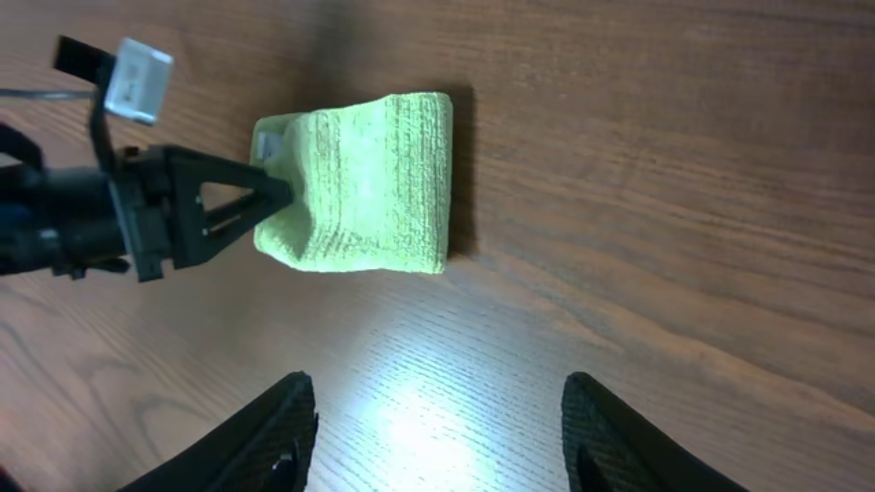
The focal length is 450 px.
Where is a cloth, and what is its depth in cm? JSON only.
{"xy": [360, 156], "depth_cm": 28.9}
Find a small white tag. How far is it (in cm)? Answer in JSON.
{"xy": [268, 138], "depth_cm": 33.3}
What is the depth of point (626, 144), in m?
0.259
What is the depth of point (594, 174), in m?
0.265
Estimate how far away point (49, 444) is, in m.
0.468
